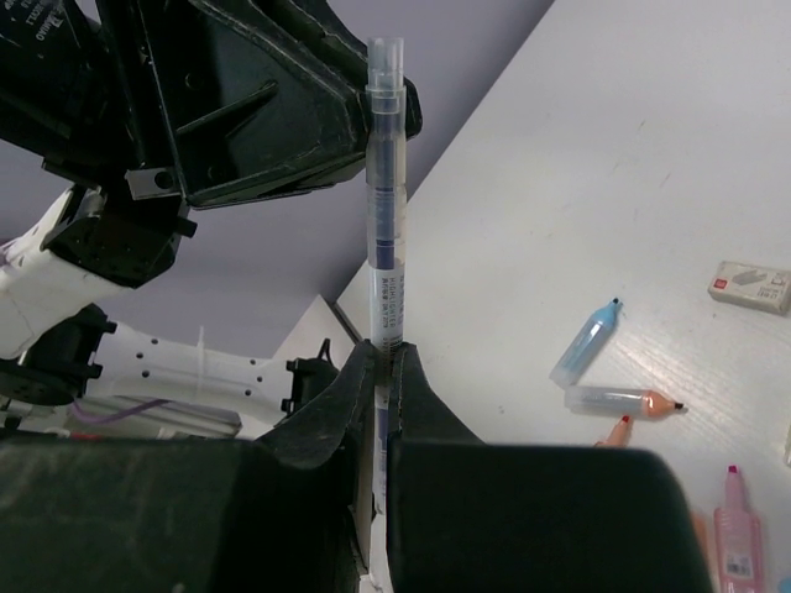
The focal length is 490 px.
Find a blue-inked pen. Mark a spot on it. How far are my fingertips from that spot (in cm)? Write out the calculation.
Where the fingertips would meet: pixel (387, 355), depth ~ 14.9 cm
Blue-inked pen: pixel (600, 326), depth ~ 47.5 cm
Ahead = object depth - fingertip depth = 47.5 - 14.9 = 32.6 cm
Right of the fingertips ~ 19.6 cm
Down from the fingertips ~ 1.4 cm
Total distance = sqrt(ahead**2 + right**2 + down**2) = sqrt(32.6**2 + 19.6**2 + 1.4**2) = 38.1 cm
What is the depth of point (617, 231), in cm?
51.7
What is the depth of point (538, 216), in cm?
60.3
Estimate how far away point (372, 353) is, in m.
0.132
